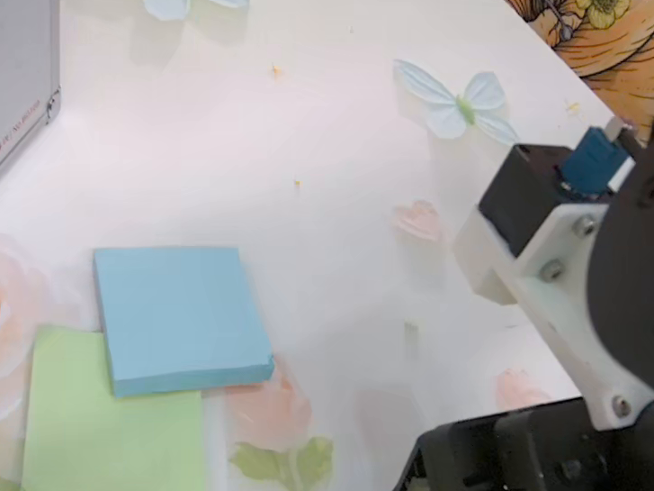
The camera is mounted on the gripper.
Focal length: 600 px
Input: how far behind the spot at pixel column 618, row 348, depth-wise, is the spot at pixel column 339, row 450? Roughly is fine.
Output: 20 cm
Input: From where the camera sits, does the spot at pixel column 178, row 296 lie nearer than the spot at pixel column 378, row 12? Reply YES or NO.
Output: YES
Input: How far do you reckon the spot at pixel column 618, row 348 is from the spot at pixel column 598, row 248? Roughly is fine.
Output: 2 cm
